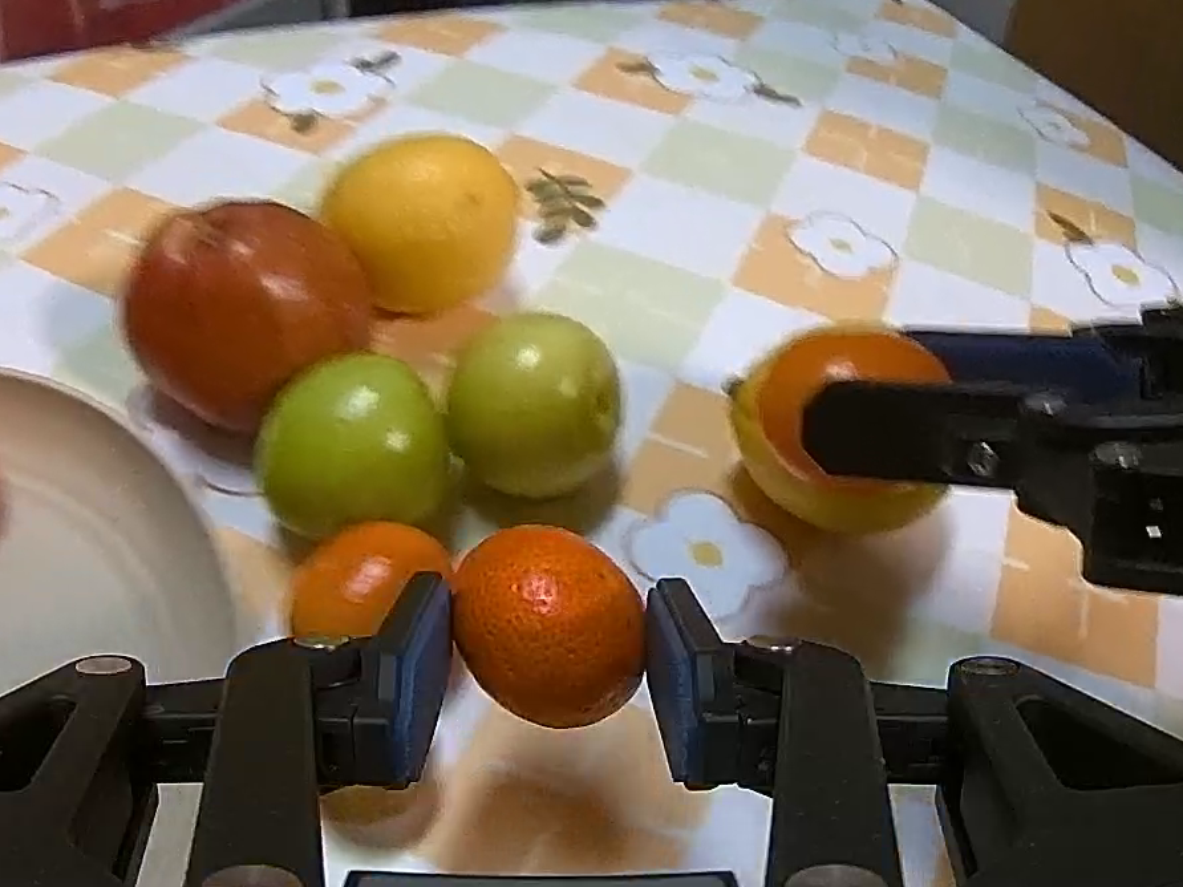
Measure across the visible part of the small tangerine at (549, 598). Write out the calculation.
Real size ≈ 3.3 cm
Endpoints: (549, 526), (549, 728)
Size in the image = 728 - 526 = 202 px
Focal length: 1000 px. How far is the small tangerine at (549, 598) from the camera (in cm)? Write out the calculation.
Distance from the camera = focal length * real size / size in the image = 1000 * 3.3 / 202 = 16.3 cm
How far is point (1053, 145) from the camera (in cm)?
47.0
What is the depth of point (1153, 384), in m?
0.188
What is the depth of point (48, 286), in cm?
30.8
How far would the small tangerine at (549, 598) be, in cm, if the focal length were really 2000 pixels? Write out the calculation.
Distance from the camera = focal length * real size / size in the image = 2000 * 3.3 / 202 = 32.7 cm
